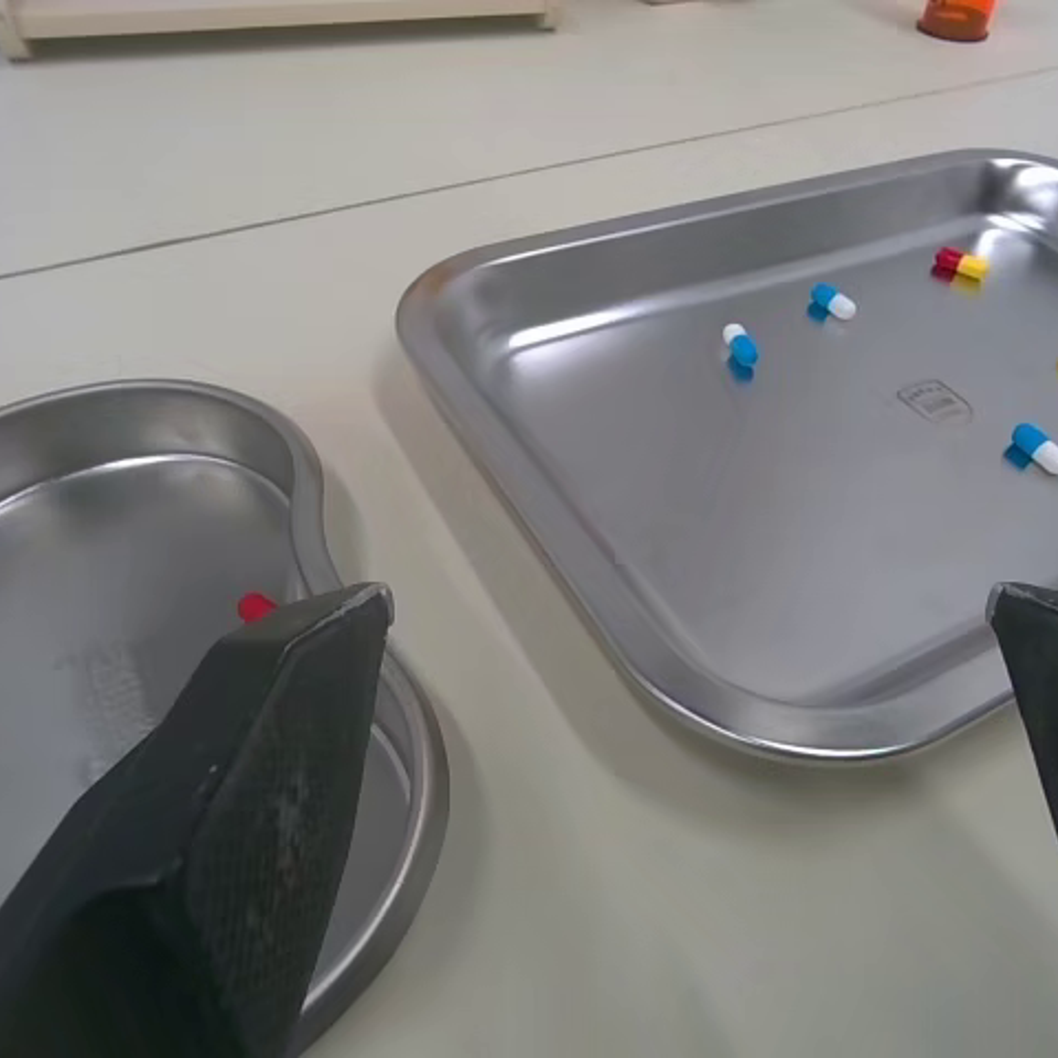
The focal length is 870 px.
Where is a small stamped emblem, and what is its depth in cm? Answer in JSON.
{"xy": [931, 397], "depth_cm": 28.4}
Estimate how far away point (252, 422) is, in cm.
22.0
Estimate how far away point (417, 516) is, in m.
0.229
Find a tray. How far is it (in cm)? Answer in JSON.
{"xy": [783, 545], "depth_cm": 23.1}
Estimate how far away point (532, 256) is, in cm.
28.5
